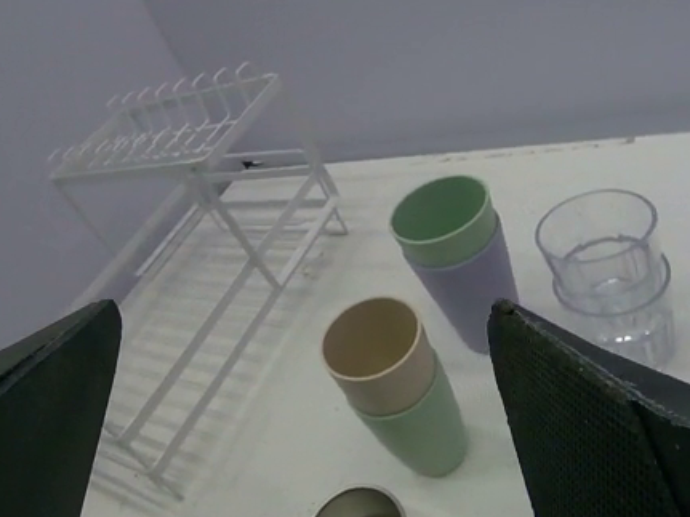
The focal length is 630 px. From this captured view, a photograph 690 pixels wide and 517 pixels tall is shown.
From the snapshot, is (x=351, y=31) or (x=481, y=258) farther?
(x=351, y=31)

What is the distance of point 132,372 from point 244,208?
0.286 metres

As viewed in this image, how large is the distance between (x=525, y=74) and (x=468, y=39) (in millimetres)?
84

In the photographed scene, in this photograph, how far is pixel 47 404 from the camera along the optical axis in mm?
108

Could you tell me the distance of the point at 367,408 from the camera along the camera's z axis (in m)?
0.456

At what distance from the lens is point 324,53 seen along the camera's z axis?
90.9 cm

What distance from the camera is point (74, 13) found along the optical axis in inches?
35.22

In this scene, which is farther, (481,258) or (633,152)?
(633,152)

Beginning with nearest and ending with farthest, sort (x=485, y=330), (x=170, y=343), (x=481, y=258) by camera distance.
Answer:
(x=481, y=258) < (x=485, y=330) < (x=170, y=343)

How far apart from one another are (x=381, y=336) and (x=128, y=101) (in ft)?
2.231

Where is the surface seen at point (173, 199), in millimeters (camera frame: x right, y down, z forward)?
(-259, -89, 936)

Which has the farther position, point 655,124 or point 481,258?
point 655,124

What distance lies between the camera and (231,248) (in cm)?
94.4

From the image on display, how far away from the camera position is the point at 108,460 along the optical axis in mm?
713

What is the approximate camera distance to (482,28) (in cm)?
77.0

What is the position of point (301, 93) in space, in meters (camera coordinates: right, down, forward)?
(-0.069, -0.262, 0.988)

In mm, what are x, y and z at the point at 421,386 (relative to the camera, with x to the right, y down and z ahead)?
(53, 90, 451)

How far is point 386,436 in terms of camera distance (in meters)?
0.479

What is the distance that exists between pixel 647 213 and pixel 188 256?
0.696 metres

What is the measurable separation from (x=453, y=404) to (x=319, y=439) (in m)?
0.164

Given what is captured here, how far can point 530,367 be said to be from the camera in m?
0.126

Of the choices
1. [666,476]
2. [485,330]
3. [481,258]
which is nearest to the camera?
[666,476]

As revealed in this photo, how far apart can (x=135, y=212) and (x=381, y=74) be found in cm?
44.7
